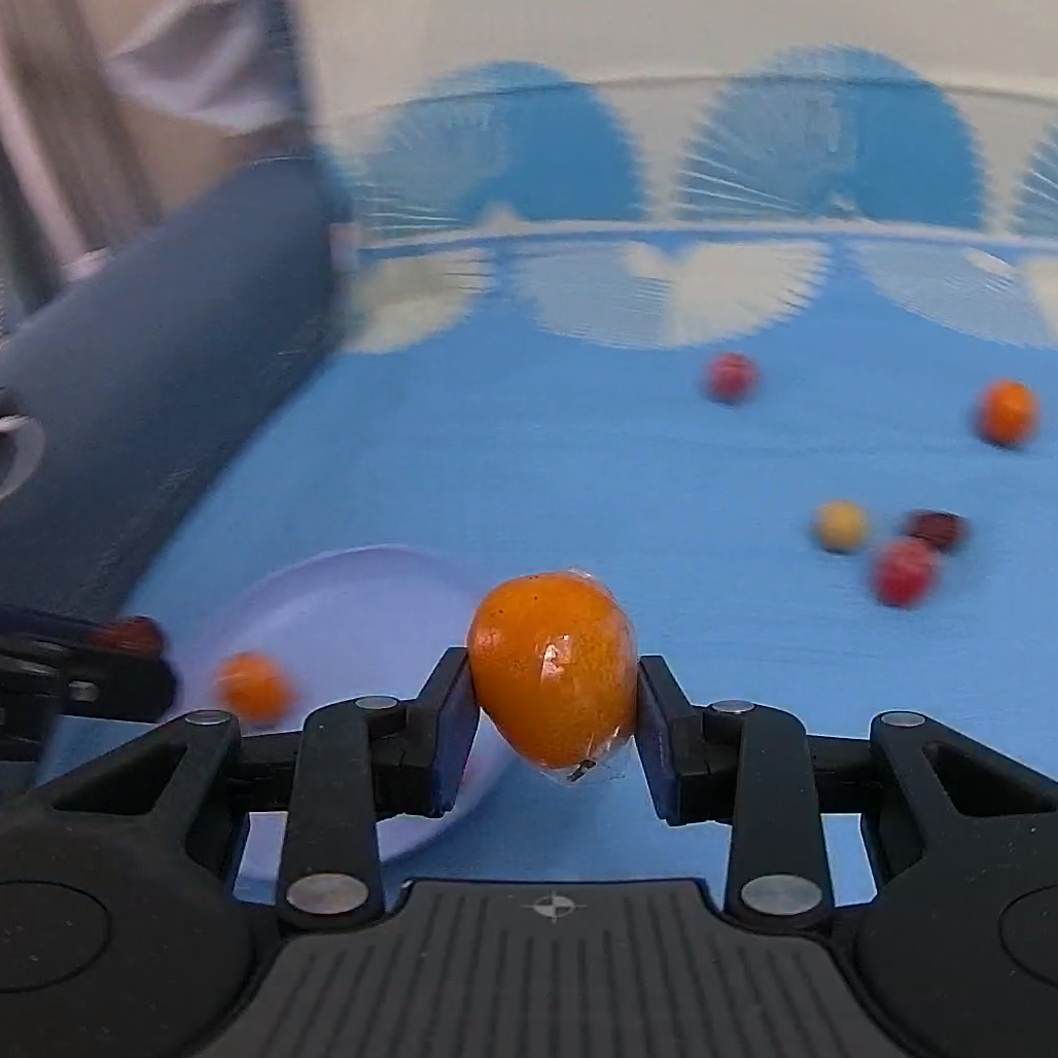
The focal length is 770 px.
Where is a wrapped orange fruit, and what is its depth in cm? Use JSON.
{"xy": [555, 669], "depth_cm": 12.4}
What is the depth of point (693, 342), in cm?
55.1
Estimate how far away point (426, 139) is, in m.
0.638
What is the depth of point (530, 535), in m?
0.437
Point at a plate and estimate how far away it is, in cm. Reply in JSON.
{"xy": [349, 603], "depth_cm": 40.8}
